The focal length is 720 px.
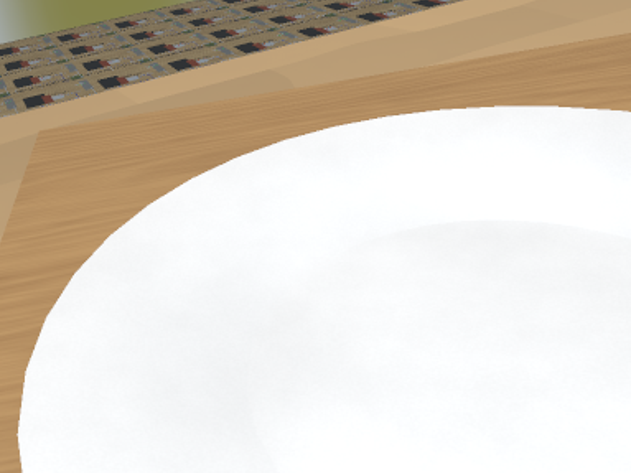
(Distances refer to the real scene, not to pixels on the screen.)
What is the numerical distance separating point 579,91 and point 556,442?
22.7 centimetres

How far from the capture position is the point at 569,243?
0.232 m

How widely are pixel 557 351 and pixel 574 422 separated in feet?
0.080

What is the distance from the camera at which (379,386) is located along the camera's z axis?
18.3 cm

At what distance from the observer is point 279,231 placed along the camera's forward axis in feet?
0.788

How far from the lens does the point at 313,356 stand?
194 millimetres

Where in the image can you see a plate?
(425,327)

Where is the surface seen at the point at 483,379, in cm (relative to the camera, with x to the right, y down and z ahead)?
(4.1, 3.5, 18.3)

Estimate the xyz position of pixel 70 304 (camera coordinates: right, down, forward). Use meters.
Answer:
(-0.066, 0.018, 0.189)

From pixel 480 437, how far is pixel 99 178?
0.682 feet

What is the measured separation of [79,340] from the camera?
7.08 inches

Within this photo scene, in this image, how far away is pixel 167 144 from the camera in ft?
1.112

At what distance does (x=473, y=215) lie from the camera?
250 mm

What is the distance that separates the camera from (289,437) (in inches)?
6.71
